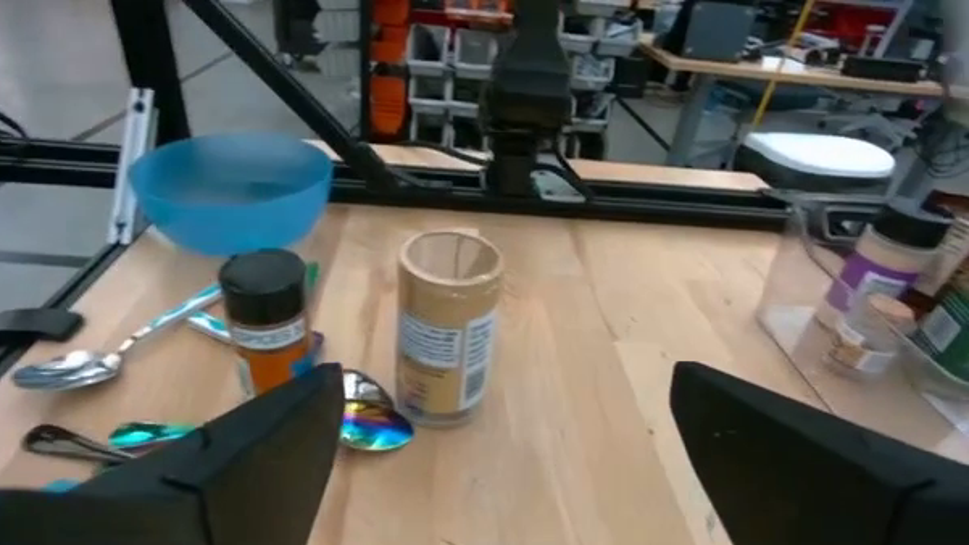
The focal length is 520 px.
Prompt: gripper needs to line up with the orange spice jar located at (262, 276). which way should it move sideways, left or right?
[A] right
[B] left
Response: [B]

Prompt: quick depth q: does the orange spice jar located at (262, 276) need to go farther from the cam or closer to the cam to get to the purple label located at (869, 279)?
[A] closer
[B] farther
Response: [B]

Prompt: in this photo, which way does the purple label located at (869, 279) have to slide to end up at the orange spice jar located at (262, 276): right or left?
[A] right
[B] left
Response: [B]

